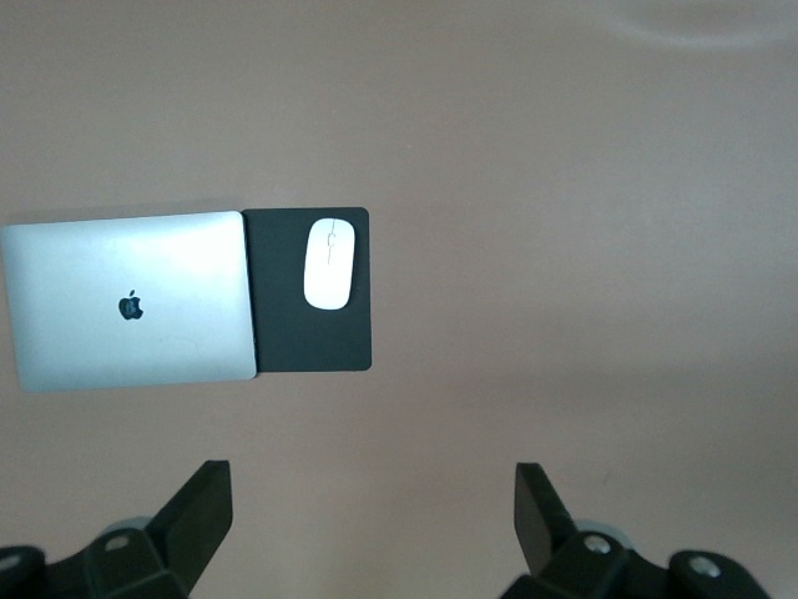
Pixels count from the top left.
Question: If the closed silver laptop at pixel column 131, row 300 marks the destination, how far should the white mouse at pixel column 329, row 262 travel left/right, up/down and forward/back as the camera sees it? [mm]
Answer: Left by 250 millimeters, down by 47 millimeters, forward by 0 millimeters

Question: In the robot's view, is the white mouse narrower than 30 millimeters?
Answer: No

